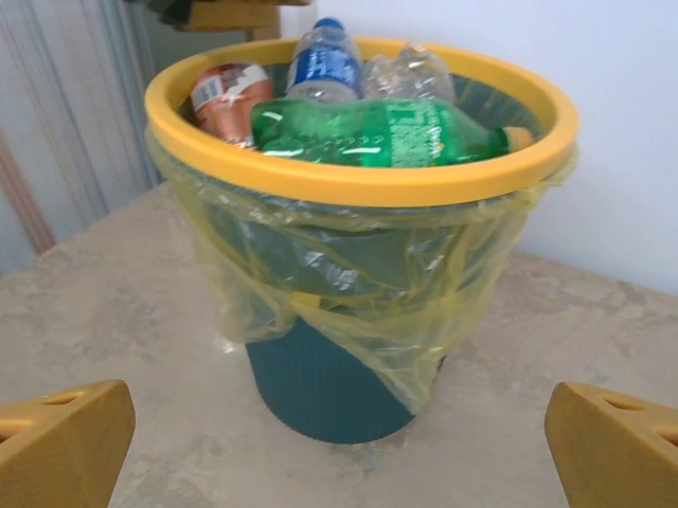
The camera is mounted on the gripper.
(1) the camera and the point at (155, 110) less than 10 centimetres apart?
A) No
B) Yes
Solution: A
(2) i need the depth for the point at (455, 469)
A) 38 centimetres
B) 19 centimetres
Solution: A
(3) Can you estimate how far the point at (29, 452) is from the point at (463, 58)?
A) 13 centimetres
B) 38 centimetres
C) 23 centimetres
Solution: B
(4) Compute the depth of the point at (307, 410) in camera coordinates.
A) 36 centimetres
B) 11 centimetres
C) 20 centimetres
Solution: A
(5) What's the distance from my viewpoint to the point at (29, 452)?
A) 31 centimetres
B) 14 centimetres
C) 7 centimetres
D) 3 centimetres
Solution: C
(6) For this image, determine the depth of the point at (609, 147).
A) 16 centimetres
B) 52 centimetres
C) 93 centimetres
D) 29 centimetres
Solution: B
(7) checking depth order, the point at (463, 58) or the point at (360, 25) nearer the camera?
A) the point at (463, 58)
B) the point at (360, 25)
Solution: A
